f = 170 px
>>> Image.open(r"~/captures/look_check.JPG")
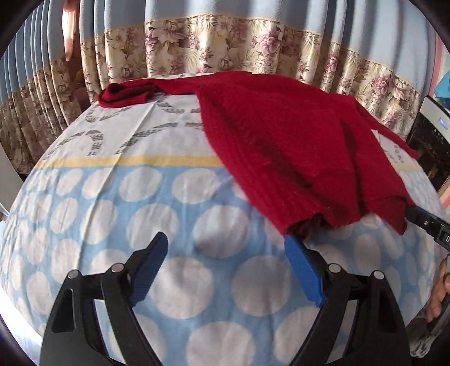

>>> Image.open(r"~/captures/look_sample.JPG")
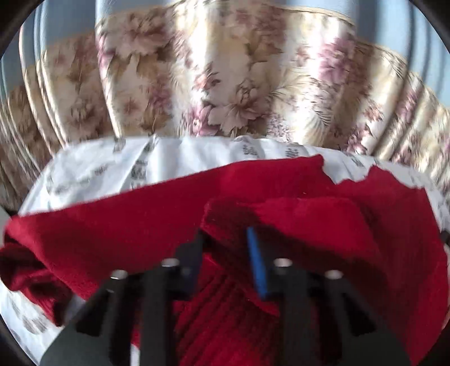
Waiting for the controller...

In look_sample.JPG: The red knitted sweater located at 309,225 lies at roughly 11.8cm from the camera.
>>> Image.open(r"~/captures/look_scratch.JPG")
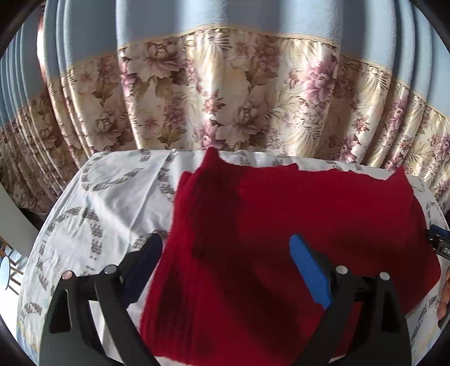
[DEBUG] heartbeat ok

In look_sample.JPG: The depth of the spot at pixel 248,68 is 30.0cm.
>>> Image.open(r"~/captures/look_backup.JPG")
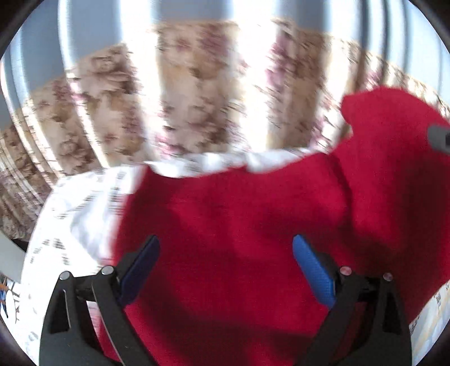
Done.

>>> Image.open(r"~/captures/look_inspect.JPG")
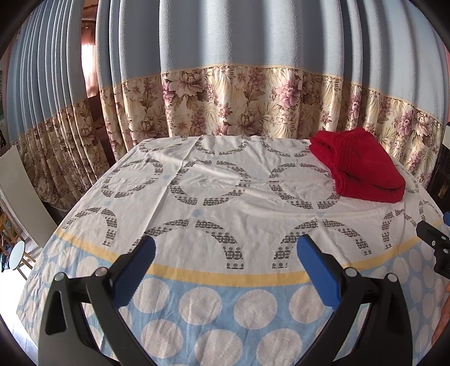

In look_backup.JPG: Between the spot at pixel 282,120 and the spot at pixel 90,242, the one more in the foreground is the spot at pixel 90,242.
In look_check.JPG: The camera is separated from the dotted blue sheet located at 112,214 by 14.0cm.
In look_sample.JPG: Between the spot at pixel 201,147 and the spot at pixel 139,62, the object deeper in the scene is the spot at pixel 139,62.
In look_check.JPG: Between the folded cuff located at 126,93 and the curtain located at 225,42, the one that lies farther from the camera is the curtain.
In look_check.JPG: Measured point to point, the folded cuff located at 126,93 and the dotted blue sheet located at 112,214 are 30.6cm apart.
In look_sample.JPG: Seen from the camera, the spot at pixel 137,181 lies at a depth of 18.3cm.
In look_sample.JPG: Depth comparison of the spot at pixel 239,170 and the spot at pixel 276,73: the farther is the spot at pixel 276,73.
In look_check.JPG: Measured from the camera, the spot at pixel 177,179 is 17.7cm away.
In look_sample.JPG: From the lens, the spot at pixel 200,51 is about 23.6cm away.
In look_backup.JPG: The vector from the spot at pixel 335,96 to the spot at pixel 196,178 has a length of 38.4cm.
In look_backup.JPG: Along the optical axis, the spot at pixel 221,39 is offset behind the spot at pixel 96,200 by 5.2cm.
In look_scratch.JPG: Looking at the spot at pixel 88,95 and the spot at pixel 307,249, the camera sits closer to the spot at pixel 307,249.
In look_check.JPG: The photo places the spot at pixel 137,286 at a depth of 6.3cm.
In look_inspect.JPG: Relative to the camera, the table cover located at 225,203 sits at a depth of 29.5cm.
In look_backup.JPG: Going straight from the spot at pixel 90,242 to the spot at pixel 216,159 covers 24.5cm.
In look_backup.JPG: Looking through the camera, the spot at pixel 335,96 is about 32.1cm away.
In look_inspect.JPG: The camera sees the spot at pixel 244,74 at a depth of 55.8cm.
